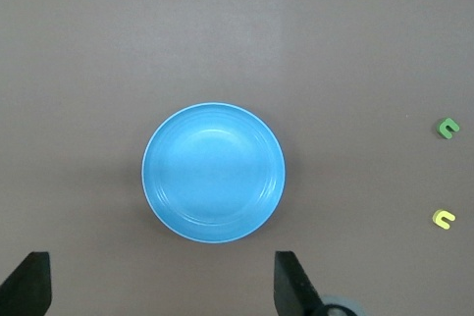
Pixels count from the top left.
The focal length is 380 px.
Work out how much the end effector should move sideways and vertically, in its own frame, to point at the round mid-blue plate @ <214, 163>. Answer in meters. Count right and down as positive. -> [0.048, 0.037]
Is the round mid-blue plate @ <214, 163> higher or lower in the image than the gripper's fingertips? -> higher
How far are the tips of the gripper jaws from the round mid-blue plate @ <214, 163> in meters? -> 0.378
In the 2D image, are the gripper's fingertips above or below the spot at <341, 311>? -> above
